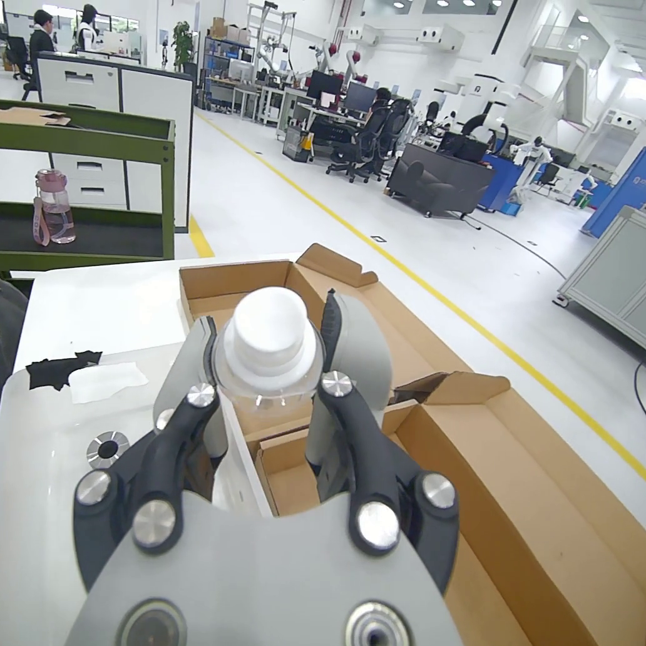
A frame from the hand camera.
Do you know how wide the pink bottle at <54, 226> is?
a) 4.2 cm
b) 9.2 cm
b

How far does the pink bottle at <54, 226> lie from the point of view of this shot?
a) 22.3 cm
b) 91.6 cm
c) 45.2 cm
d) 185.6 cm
b

